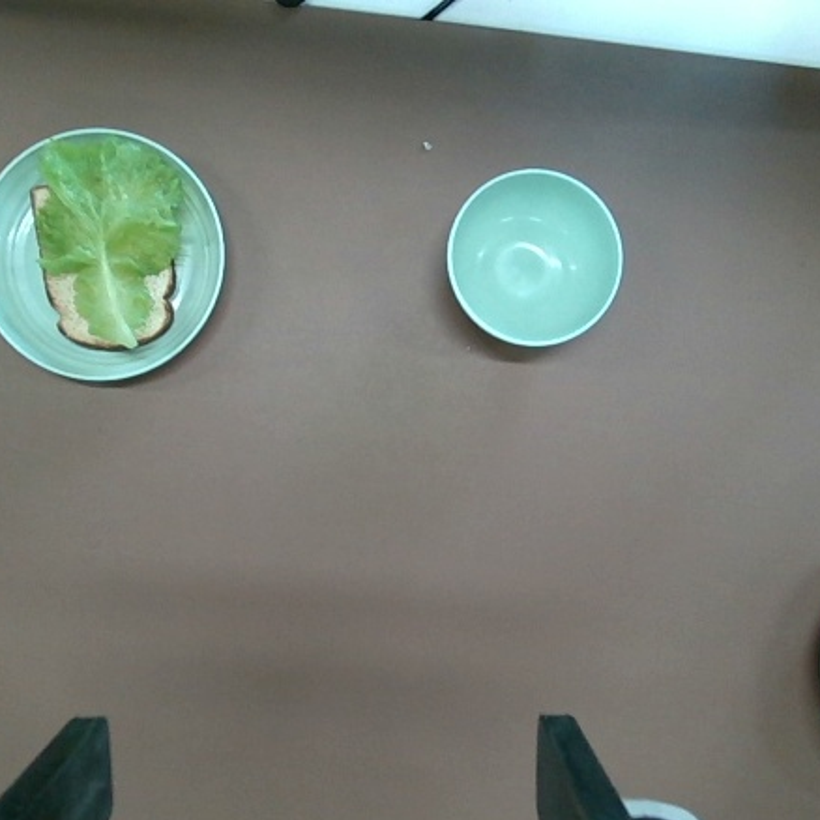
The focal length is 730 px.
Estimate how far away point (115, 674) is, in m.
0.60
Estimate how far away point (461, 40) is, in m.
0.59
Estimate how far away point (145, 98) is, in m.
0.59
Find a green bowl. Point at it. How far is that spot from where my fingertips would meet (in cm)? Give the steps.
Where the fingertips would meet: at (325, 731), depth: about 16.4 cm
Green bowl: at (534, 242), depth: about 58.1 cm
Ahead = object depth - fingertip depth = 58.1 - 16.4 = 41.7 cm
Right of the fingertips: about 14.1 cm
Down from the fingertips: about -23.5 cm
Straight-line distance = sqrt(ahead^2 + right^2 + down^2) = sqrt(41.7^2 + 14.1^2 + (-23.5)^2) = 49.9 cm
